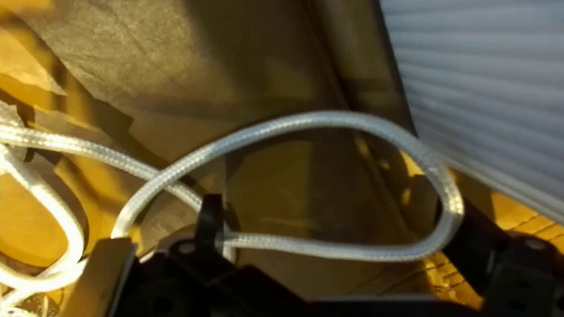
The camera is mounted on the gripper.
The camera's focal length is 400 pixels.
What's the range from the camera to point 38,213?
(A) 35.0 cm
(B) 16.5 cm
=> B
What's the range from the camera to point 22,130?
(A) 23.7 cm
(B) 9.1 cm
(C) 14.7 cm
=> C
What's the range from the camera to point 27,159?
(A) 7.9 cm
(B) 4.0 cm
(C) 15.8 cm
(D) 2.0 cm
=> C
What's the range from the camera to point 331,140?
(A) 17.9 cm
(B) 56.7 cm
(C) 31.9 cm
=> A
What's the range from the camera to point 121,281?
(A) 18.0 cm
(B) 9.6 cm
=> B
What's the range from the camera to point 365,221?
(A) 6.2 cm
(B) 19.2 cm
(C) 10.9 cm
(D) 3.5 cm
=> B
